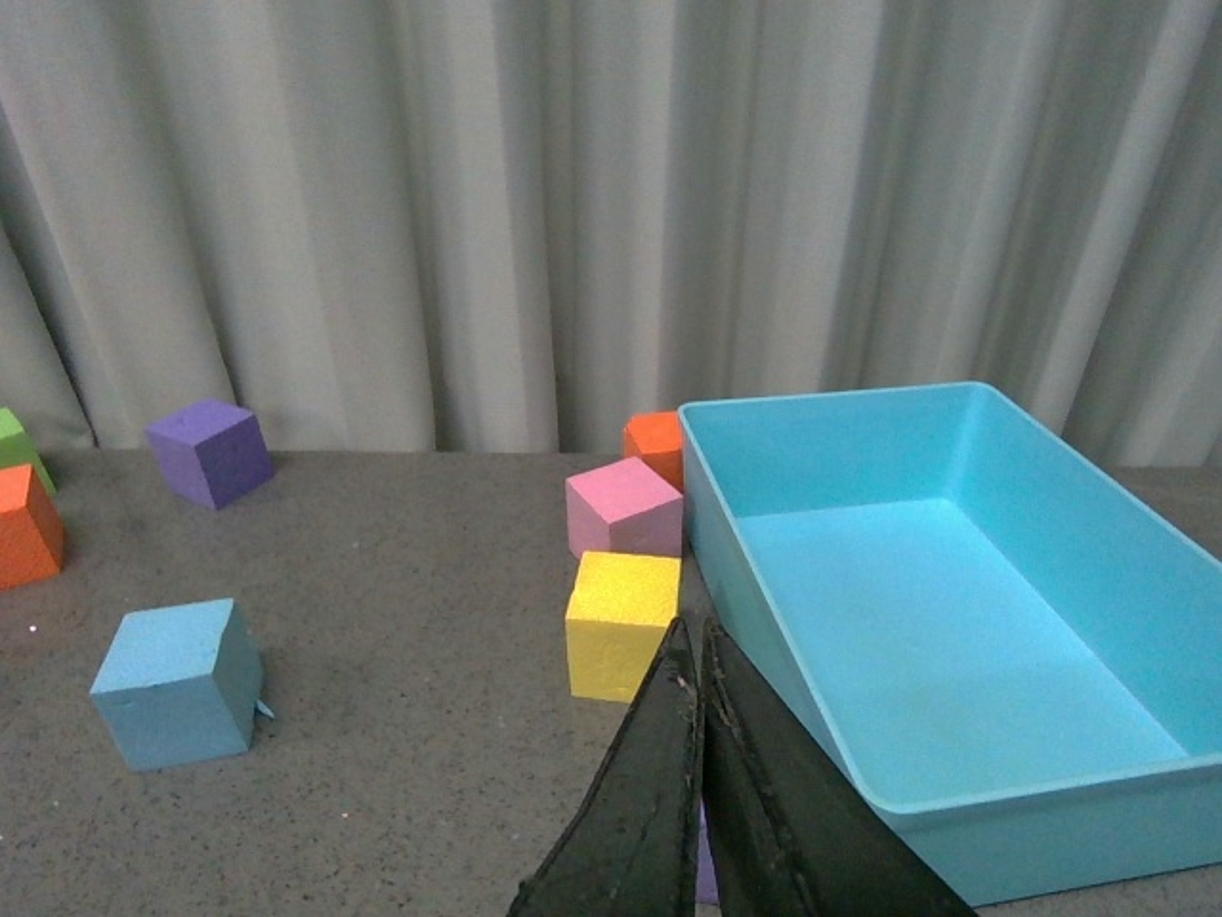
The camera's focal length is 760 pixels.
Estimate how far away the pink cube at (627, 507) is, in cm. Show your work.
Actual size: about 7.8 cm
Edge pixels: (568, 507), (682, 507)
Size in the image = 682 - 568 = 114 px
Distance = focal length * actual size / size in the image = 760 * 7.8 / 114 = 52.0 cm
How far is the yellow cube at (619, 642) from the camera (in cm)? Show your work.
Actual size: about 8.3 cm
Edge pixels: (615, 702), (626, 555)
Size in the image = sqrt((626 - 615)^2 + (702 - 555)^2) = 147 px
Distance = focal length * actual size / size in the image = 760 * 8.3 / 147 = 42.9 cm
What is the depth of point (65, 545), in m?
0.57
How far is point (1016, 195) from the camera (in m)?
0.57
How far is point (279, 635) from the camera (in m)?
0.49
